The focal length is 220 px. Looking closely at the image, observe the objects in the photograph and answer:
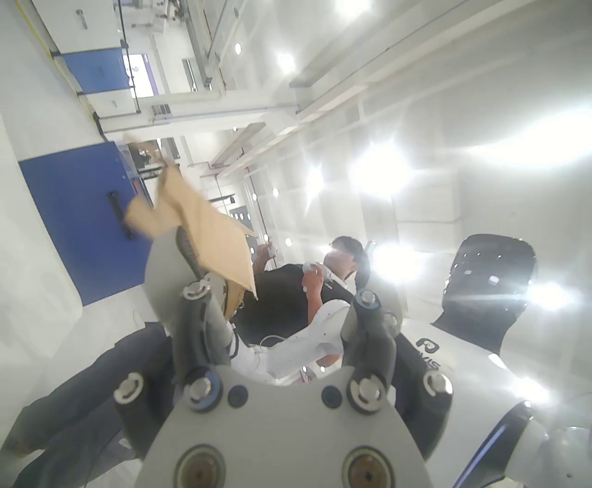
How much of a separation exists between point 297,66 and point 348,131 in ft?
6.665

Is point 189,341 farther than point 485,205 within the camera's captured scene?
No

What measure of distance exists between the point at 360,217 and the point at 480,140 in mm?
2710

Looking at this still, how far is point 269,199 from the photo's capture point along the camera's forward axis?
768.0cm

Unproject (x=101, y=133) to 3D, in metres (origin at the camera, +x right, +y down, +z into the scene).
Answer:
(-4.685, -2.770, 5.267)

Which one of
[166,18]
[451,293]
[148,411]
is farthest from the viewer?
[166,18]

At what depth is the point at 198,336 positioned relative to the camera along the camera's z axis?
2.98 inches

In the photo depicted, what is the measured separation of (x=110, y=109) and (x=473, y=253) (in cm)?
721.8

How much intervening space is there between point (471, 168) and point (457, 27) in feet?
7.953

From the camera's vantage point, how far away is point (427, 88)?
4.092 meters

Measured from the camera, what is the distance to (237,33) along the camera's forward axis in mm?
4996

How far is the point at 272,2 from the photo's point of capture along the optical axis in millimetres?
4102

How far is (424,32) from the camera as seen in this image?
12.155 feet

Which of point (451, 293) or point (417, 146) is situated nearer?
point (451, 293)

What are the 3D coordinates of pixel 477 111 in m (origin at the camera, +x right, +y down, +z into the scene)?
(3.167, -2.206, 3.443)

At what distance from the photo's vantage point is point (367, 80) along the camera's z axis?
189.62 inches

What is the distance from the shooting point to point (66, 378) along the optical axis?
124.6 centimetres
